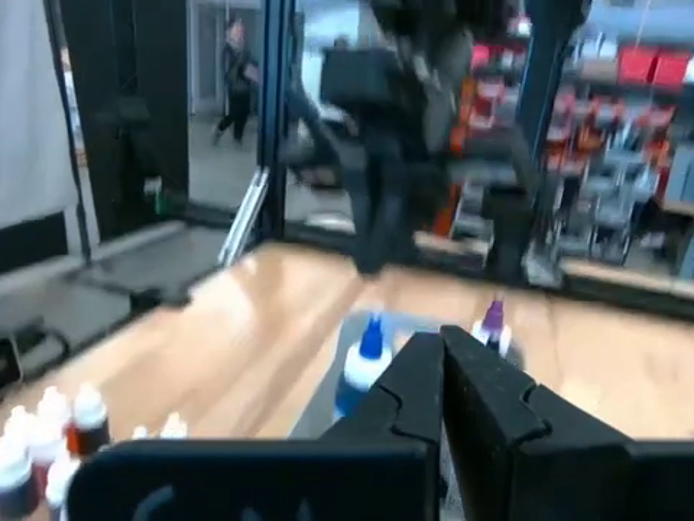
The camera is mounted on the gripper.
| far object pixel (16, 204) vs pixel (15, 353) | pixel (16, 204) |
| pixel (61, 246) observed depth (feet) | 8.4 |
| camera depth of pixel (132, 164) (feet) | 2.5 |
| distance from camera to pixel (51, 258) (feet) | 8.2 |
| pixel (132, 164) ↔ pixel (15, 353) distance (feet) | 1.5 |
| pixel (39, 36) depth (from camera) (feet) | 7.1 |
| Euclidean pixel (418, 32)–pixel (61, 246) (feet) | 8.9 |
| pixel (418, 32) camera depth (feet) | 1.0 |
